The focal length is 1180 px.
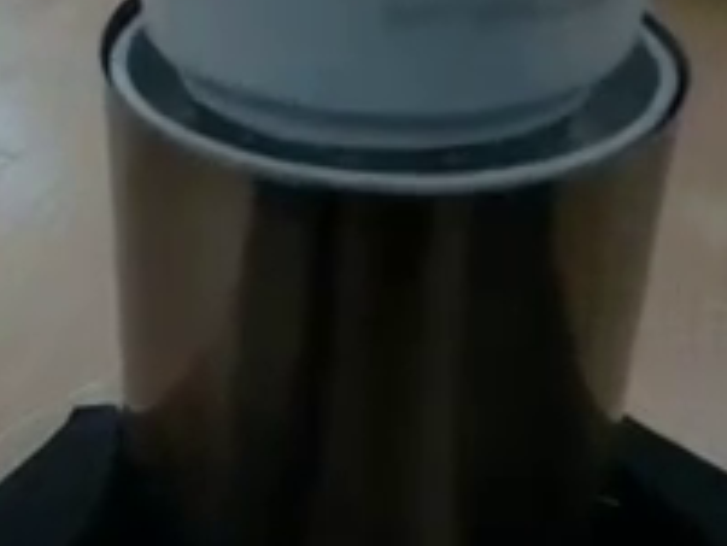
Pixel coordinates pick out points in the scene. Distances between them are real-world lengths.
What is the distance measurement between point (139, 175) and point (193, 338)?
0.012 meters

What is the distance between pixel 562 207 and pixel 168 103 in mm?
27

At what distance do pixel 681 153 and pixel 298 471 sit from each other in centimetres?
18.9

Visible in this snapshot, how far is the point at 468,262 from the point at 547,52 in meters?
0.014

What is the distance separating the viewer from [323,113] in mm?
75

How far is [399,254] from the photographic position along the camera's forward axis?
7.5 centimetres

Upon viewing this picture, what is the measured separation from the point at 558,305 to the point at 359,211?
1.6 centimetres

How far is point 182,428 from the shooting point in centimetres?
8.9

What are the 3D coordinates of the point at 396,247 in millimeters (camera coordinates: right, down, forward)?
(2, -2, 75)

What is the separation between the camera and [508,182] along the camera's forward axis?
0.242ft

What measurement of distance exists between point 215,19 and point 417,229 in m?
0.019

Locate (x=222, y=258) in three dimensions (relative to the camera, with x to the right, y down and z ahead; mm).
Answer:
(-10, -1, 79)

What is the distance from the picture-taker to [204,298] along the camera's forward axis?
0.267 feet

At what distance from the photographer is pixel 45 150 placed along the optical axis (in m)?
0.229

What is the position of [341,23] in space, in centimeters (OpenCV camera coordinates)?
(-0.2, -1.5, 7.1)

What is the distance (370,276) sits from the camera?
0.249 feet

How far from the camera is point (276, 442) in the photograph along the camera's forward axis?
0.085 metres

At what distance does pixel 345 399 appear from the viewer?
0.266 ft
